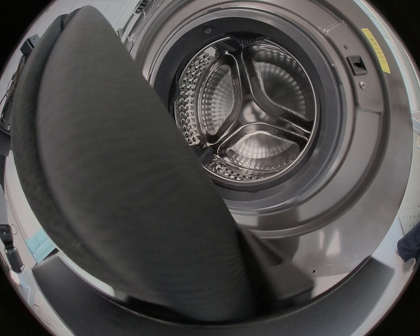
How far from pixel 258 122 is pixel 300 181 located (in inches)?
12.20

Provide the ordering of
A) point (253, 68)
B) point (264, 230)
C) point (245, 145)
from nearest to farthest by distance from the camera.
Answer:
point (264, 230) < point (253, 68) < point (245, 145)

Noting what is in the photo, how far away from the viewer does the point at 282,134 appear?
34.3cm

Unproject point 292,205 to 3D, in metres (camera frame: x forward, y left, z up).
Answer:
(0.139, -0.120, -0.056)

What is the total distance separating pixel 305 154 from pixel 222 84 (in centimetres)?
40.0

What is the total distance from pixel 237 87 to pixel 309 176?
377 mm

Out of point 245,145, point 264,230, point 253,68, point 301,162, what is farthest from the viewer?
point 245,145

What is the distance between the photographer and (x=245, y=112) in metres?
0.37

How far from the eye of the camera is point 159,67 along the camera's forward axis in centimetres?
14.9

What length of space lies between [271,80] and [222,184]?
376 mm

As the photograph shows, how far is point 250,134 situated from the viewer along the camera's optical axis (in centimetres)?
41.1

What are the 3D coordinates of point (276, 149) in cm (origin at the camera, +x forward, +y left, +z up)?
(38.3, -24.4, 6.8)

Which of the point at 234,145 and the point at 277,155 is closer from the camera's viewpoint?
the point at 277,155

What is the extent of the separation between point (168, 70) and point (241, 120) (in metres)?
0.30

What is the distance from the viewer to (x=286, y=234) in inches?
6.18

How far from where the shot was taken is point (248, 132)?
1.349 ft

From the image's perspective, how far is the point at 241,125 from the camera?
1.333ft

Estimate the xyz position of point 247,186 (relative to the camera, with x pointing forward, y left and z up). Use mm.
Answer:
(234, -79, -41)

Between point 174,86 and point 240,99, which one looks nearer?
point 174,86

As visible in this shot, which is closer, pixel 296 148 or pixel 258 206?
pixel 258 206

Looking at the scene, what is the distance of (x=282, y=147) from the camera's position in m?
0.37

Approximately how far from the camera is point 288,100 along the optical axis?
0.961ft

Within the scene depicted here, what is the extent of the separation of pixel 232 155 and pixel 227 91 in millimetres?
263
